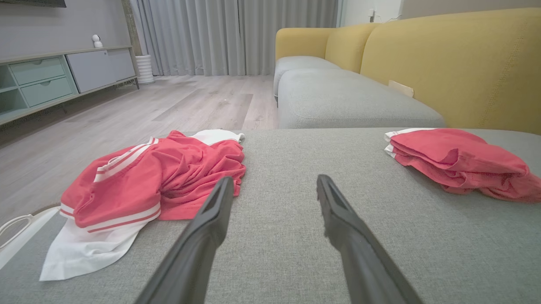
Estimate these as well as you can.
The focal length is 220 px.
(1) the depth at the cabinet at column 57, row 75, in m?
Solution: The cabinet at column 57, row 75 sits about 1.702 m away.
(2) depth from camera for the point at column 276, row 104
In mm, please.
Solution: The camera is 2145 mm from the point at column 276, row 104.
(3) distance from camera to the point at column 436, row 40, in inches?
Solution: Estimated at 33.5 in.
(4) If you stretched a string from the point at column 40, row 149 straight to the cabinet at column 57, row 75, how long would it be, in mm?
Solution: Straight line: 783 mm.
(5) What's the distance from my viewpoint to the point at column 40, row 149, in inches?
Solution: It's roughly 50.9 in from the lens.
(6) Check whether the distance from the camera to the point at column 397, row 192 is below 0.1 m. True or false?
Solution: False
